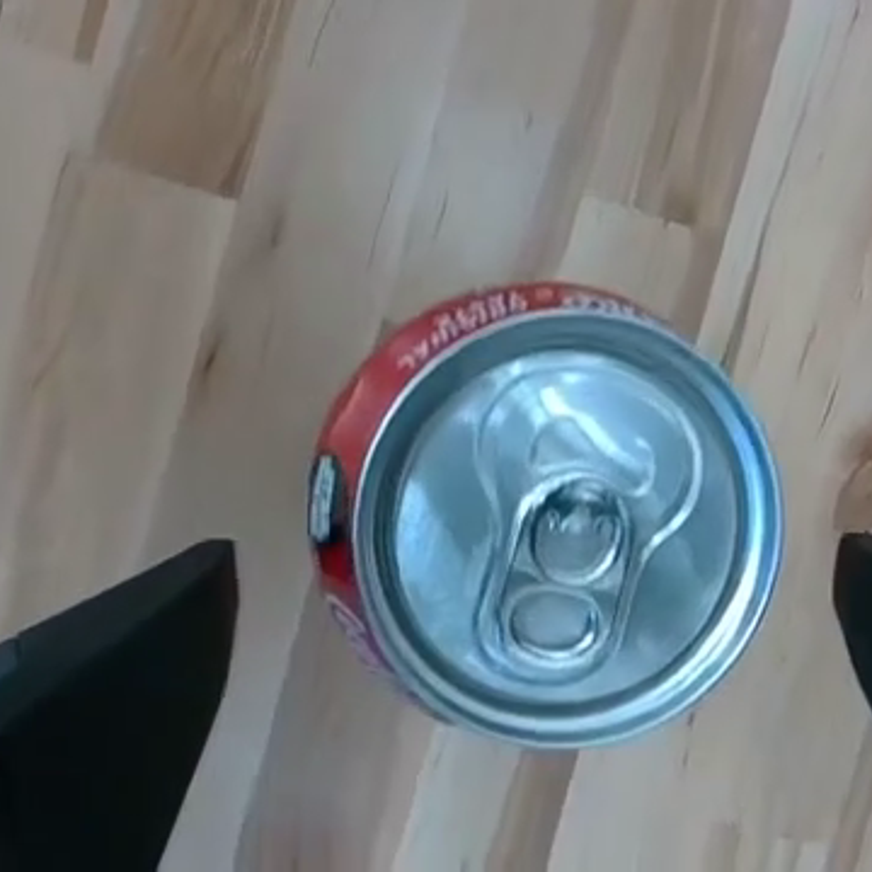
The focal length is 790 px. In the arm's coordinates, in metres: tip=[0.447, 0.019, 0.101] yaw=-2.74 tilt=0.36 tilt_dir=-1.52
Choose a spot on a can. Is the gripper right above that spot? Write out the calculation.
Can: at (546, 485)
Where the gripper would land: (535, 579)
Error right in the image: about -0.001 m
Error up in the image: about 0.015 m
Image right, in the arm's axes = (cos(yaw), sin(yaw)) = (cos(-2.74), sin(-2.74)) = (-0.920, -0.391)
Image up, in the arm's axes = (-sin(yaw), cos(yaw)) = (0.391, -0.920)
Move = error right * image right + error up * image up = -0.001 * (-0.920, -0.391) + 0.015 * (0.391, -0.920) = (0.007, -0.013) m
Target = tip + move = (0.447, 0.019) + (0.007, -0.013) = (0.454, 0.006) m
Distance to move = sqrt(0.007^2 + (-0.013)^2) = 0.015 m
Lined up (within 0.02 m)? 0.015 < 0.02, so yes
